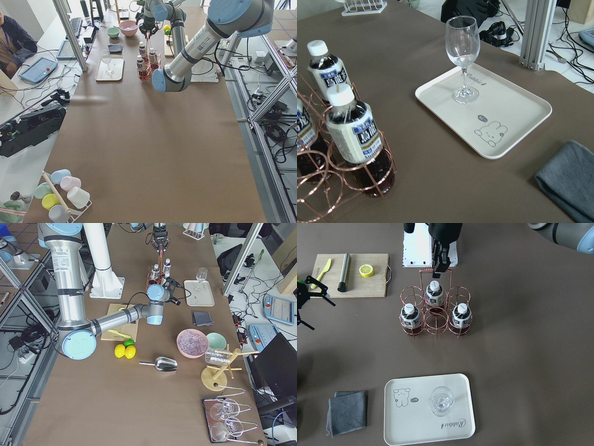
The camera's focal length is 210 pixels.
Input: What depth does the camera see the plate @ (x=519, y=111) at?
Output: 20.3 inches
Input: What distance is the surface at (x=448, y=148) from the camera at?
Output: 18.4 inches
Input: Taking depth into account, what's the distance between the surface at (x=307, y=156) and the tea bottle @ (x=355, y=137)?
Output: 5.9 inches
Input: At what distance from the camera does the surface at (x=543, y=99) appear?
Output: 21.2 inches
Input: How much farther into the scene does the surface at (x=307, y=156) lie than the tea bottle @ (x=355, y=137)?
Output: 3.2 inches
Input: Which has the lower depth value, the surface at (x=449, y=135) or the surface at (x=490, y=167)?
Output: The surface at (x=490, y=167)
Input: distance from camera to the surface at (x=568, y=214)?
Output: 13.6 inches
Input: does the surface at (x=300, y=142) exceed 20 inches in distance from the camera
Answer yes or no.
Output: No
